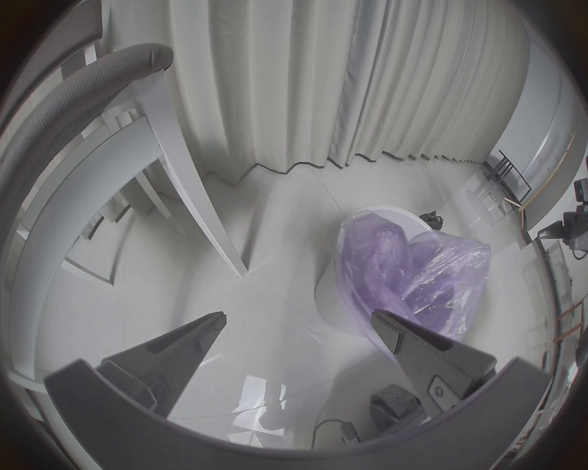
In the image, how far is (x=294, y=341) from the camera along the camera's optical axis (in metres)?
0.34

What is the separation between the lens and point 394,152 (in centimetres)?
76.0

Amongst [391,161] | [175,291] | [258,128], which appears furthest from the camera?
[391,161]

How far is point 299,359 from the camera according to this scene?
315mm

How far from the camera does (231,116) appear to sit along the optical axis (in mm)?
393

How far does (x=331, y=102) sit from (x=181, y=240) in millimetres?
676

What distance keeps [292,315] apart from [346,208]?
411 mm

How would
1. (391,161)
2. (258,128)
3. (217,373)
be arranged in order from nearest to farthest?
(217,373), (258,128), (391,161)

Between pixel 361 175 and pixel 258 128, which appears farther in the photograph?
pixel 361 175

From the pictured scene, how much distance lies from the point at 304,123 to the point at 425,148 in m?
0.99

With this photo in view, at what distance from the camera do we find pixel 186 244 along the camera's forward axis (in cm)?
44.1

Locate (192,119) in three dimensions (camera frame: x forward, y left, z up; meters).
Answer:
(0.393, 0.338, 0.391)

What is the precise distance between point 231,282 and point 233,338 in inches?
5.63

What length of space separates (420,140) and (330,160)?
648 millimetres

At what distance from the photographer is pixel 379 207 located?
247 millimetres

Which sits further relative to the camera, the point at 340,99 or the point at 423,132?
the point at 423,132

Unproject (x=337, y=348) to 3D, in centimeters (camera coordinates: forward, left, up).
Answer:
(33.1, -10.4, -27.5)

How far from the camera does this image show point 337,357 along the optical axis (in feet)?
1.05

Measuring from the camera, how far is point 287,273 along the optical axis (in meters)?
0.43

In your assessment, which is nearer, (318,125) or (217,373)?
(217,373)

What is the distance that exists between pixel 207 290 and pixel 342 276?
0.36 meters

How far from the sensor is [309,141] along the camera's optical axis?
57.8cm

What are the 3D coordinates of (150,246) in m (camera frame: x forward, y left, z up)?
(0.419, 0.486, -0.034)
